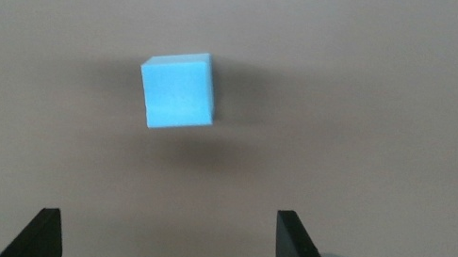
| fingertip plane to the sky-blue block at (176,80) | 0.17 metres |
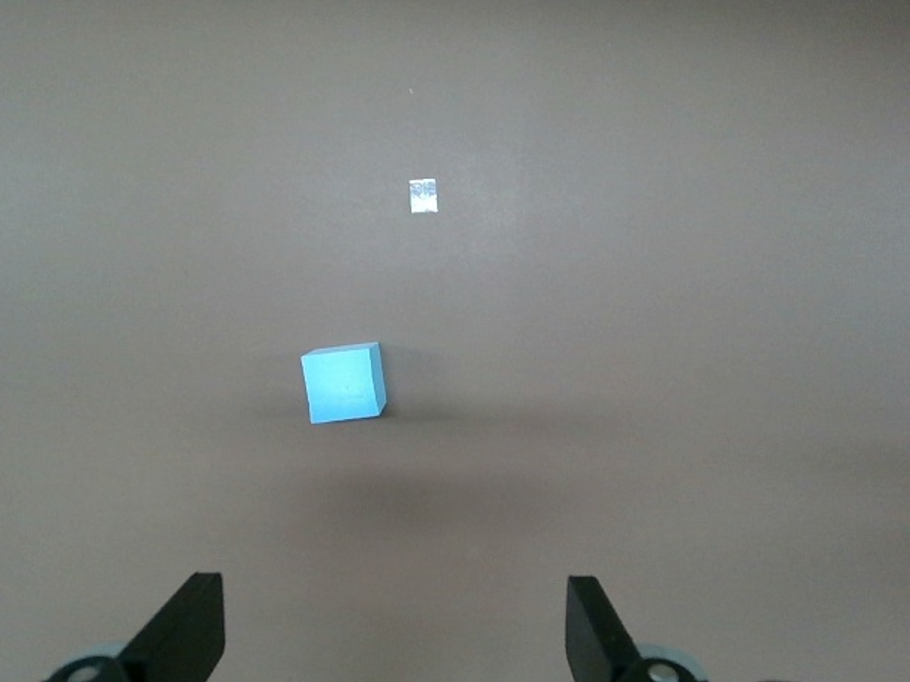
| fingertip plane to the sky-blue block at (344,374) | 0.34 metres |
